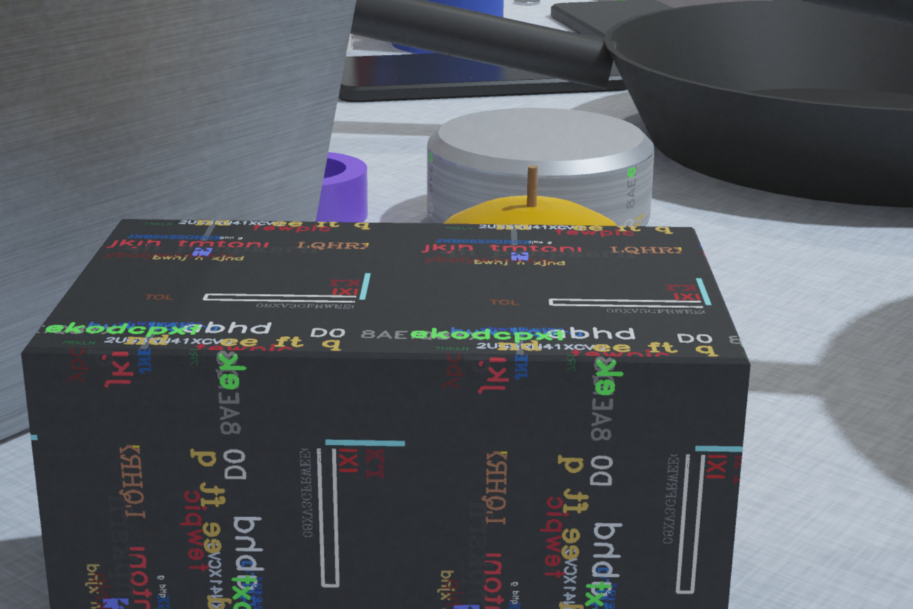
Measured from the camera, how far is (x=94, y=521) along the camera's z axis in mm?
258

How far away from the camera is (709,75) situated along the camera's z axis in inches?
28.67

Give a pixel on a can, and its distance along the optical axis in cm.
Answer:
[551, 141], 52.6 cm

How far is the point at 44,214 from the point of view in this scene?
0.349 m

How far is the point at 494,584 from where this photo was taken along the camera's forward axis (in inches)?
10.28

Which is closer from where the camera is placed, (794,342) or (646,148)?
(794,342)

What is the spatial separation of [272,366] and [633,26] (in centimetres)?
48.7

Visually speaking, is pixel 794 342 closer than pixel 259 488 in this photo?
No

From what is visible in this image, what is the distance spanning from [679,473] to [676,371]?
0.020 m

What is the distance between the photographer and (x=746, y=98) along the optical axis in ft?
1.827

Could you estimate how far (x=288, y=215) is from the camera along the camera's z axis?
1.413ft

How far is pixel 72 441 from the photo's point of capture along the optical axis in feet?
0.827

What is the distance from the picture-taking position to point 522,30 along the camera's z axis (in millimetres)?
648

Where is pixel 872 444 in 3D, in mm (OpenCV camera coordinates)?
(110, 37, 380)

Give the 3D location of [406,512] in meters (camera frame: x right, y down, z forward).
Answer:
(-0.009, 0.037, 0.256)

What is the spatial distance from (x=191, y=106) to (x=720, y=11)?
0.431m

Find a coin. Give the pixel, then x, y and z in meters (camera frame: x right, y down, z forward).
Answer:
(527, 2), at (0.049, -0.208, 0.986)

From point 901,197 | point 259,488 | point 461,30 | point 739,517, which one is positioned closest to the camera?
point 259,488

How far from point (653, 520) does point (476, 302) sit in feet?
0.169
